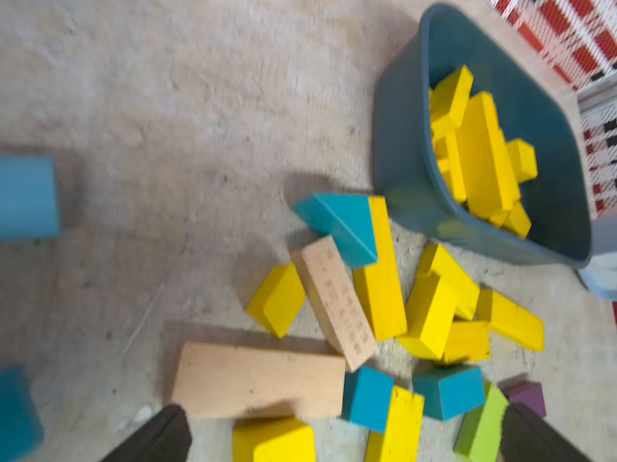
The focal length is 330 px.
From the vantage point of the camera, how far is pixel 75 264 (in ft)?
0.496

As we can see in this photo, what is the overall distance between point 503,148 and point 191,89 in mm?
226

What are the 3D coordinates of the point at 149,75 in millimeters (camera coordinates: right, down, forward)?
(-82, -76, 184)

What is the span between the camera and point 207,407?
0.150 metres

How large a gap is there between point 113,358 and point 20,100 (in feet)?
0.363

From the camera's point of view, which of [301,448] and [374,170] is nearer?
[301,448]

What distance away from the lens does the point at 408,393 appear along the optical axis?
0.207m

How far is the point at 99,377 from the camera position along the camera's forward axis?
147 mm

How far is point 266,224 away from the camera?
199mm

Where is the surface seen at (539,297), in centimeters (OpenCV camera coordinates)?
(26.4, 7.1, 34.6)

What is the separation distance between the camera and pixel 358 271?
21.5 centimetres

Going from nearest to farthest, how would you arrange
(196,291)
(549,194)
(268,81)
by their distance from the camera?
(196,291) < (268,81) < (549,194)

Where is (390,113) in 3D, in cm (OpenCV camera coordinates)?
(6.1, -7.9, 23.3)

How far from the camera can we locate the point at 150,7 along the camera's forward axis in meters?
0.192

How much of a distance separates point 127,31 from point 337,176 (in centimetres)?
13.9

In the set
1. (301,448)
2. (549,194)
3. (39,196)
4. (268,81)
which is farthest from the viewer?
(549,194)

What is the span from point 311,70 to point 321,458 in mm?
238

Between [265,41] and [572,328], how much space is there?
0.451 m

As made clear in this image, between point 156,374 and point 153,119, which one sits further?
point 153,119

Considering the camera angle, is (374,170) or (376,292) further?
(374,170)

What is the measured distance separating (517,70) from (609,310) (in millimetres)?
402

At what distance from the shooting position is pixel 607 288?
1.311 feet

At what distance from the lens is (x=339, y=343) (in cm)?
19.1
